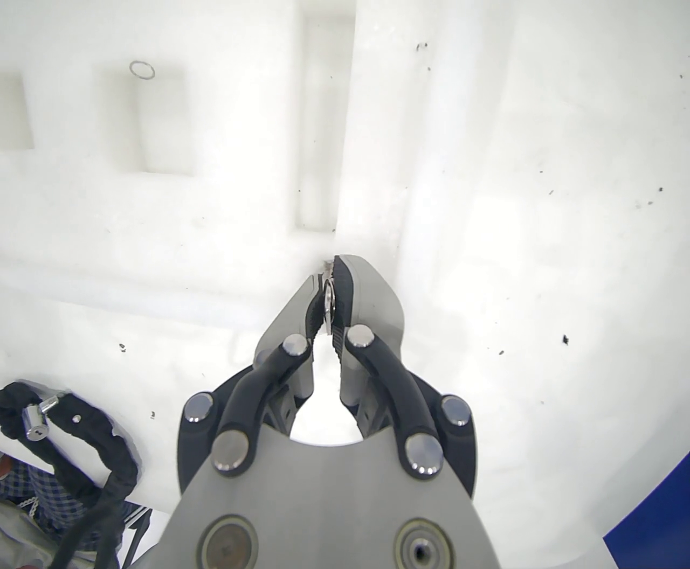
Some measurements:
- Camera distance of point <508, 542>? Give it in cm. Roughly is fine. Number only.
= 27
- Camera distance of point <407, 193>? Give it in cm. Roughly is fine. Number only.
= 13
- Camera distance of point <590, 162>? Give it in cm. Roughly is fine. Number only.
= 13
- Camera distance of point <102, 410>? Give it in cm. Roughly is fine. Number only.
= 26
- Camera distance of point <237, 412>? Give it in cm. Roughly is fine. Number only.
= 7
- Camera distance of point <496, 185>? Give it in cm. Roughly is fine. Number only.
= 14
